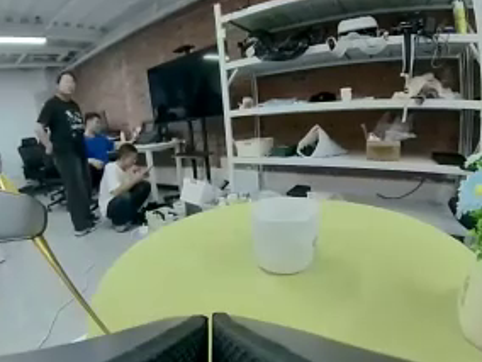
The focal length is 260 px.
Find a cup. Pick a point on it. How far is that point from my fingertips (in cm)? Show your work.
Where the fingertips would meet: pixel (191, 307), depth ≈ 10.7 cm
Cup: pixel (284, 233), depth ≈ 34.2 cm
Ahead = object depth - fingertip depth = 34.2 - 10.7 = 23.5 cm
Right of the fingertips ≈ 11.3 cm
Down from the fingertips ≈ 1.2 cm
Total distance = √(ahead² + right² + down²) = √(23.5² + 11.3² + 1.2²) = 26.1 cm
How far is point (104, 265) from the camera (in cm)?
208.5
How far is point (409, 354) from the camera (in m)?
0.19
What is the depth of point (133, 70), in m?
4.09
